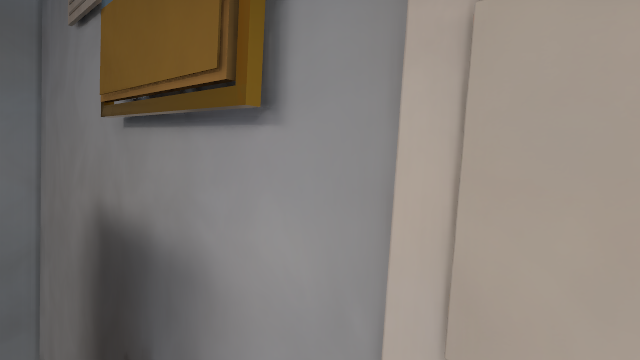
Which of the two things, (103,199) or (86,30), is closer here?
(103,199)

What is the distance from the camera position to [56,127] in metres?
2.175

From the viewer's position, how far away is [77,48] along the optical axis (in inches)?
71.21

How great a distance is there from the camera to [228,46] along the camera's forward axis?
2.212 feet

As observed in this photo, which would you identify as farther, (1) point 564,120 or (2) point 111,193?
(2) point 111,193

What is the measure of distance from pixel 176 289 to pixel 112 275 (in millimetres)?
566

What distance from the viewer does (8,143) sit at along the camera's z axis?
2427mm

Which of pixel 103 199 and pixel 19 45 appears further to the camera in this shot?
pixel 19 45

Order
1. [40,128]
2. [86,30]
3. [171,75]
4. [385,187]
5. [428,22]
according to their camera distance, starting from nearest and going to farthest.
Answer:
[428,22]
[385,187]
[171,75]
[86,30]
[40,128]

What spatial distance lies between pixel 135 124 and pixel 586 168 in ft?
4.147

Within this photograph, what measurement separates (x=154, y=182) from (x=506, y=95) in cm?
104.5

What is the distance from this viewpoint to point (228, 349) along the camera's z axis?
84.2 centimetres

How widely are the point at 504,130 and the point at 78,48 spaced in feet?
6.650

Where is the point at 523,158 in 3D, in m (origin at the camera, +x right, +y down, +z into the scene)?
(0.160, -0.017, 0.306)

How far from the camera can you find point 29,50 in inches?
96.67

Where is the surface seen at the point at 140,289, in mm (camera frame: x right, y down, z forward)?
(-568, 346, 1230)

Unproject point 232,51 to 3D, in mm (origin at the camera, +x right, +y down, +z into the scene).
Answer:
(-153, -225, 680)

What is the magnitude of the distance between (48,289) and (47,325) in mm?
237

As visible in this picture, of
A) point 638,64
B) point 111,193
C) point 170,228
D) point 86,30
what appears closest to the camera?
point 638,64

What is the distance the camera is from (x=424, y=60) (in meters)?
0.383

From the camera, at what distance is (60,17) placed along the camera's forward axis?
2078 millimetres

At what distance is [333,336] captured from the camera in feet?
2.003

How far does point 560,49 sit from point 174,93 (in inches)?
37.27
